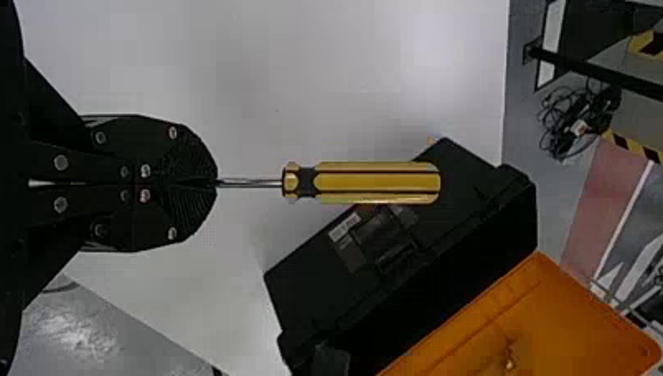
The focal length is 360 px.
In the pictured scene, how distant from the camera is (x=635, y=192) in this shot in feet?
11.106

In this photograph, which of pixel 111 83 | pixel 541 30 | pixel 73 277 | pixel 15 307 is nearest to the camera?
pixel 15 307

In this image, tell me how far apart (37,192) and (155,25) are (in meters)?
0.239

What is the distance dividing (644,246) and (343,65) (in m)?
6.059

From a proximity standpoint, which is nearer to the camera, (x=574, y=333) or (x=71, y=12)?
(x=71, y=12)

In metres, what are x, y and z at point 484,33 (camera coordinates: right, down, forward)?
(0.190, -0.193, 0.442)

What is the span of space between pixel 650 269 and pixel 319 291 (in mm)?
7440

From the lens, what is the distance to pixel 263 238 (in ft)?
1.559

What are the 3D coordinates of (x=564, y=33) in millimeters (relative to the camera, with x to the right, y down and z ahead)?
(1088, -720, 1650)

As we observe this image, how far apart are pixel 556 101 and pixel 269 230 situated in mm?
1984

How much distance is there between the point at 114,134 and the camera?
0.126m

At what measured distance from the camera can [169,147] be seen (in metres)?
0.152

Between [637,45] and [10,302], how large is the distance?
103.15 inches

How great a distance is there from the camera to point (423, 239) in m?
0.419

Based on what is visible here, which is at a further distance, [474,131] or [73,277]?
[474,131]

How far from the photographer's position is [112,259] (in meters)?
0.391

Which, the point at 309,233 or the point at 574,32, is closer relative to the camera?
the point at 309,233

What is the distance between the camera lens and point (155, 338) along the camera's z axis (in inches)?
63.03

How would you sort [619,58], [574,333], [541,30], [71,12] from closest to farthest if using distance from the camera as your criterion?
[71,12]
[574,333]
[541,30]
[619,58]

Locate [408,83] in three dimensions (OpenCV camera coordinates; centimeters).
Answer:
(9.3, -12.8, 43.4)

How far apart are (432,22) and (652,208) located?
4924 millimetres

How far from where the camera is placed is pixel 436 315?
20.76 inches

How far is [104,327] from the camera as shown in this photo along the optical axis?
4.687ft
